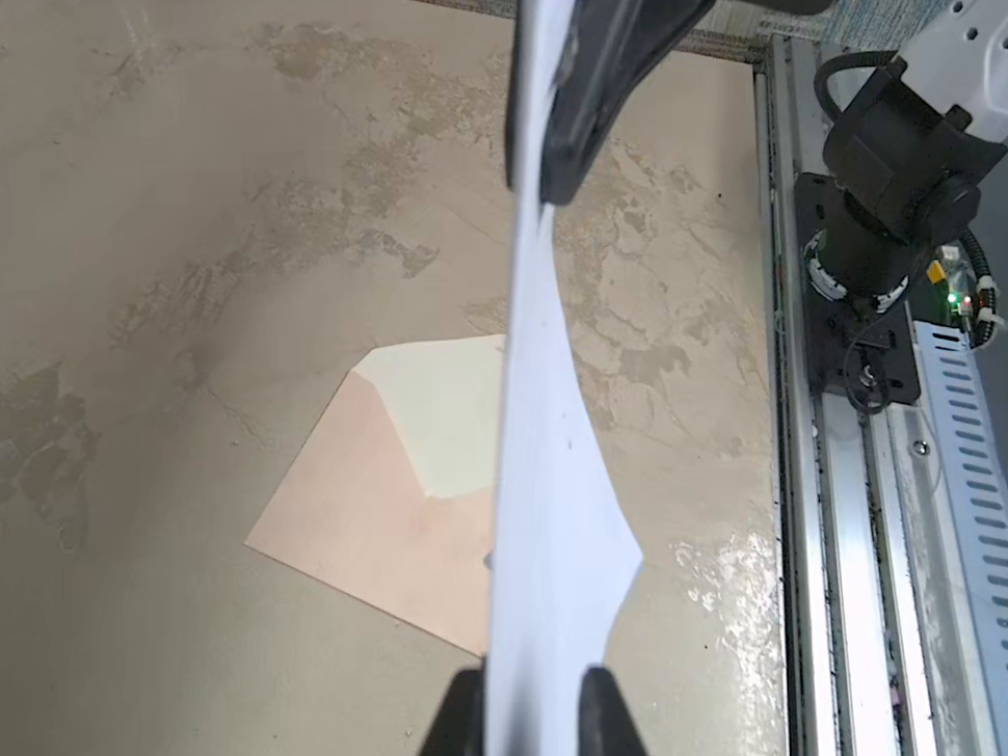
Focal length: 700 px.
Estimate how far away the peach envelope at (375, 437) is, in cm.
39.8
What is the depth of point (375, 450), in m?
0.404
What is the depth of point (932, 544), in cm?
39.9
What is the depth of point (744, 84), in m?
0.663
